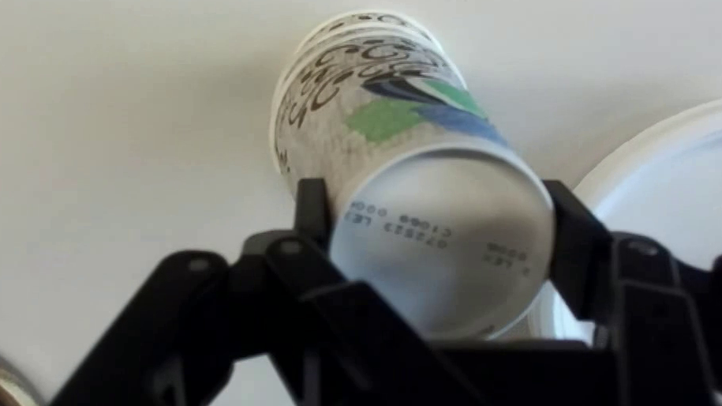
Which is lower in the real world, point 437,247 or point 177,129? Point 177,129
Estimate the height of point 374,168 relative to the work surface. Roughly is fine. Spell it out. Sixteen centimetres
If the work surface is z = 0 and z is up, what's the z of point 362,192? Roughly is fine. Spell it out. Sixteen centimetres
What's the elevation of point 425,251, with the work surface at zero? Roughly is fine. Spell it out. Sixteen centimetres
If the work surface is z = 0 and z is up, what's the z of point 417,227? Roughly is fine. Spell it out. Sixteen centimetres
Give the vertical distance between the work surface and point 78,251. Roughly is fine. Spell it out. Zero centimetres
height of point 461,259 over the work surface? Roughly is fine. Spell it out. Sixteen centimetres
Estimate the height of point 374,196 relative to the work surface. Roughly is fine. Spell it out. Sixteen centimetres
